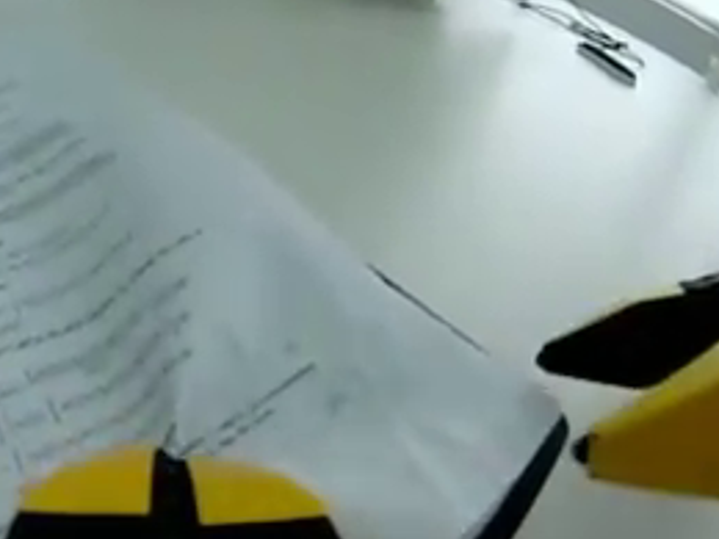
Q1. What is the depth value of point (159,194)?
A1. Roughly 19.0cm.

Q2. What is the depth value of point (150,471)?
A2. Roughly 9.3cm.

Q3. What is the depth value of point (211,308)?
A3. Roughly 15.8cm.

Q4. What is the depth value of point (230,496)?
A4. Roughly 9.1cm.

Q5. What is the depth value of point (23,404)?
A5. Roughly 11.3cm.

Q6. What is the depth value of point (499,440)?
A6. Roughly 15.6cm.

